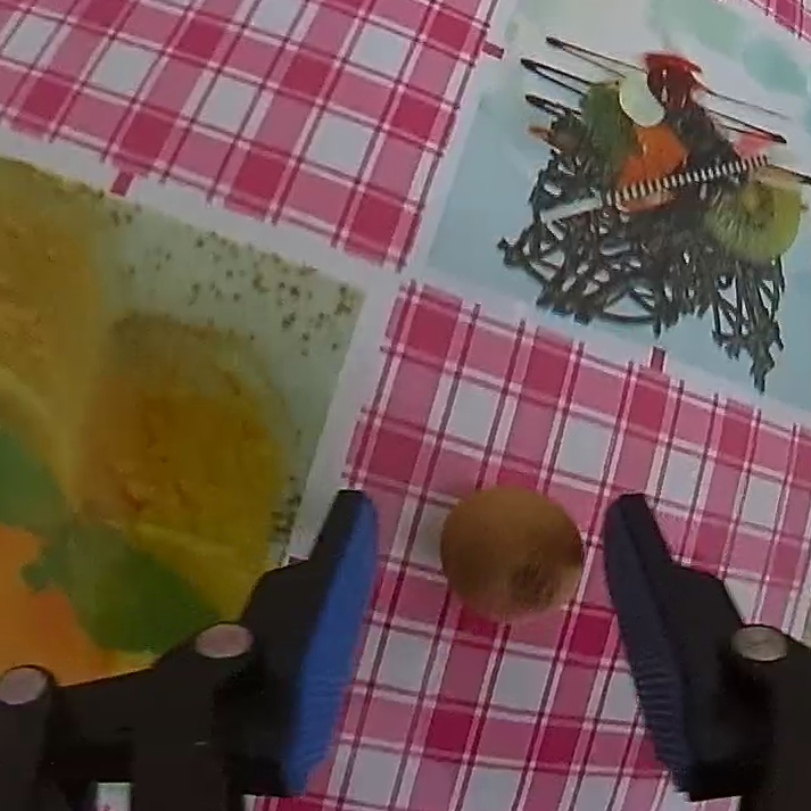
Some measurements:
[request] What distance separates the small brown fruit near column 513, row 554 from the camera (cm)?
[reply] 12.5 centimetres
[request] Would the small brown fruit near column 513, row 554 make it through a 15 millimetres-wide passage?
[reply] no
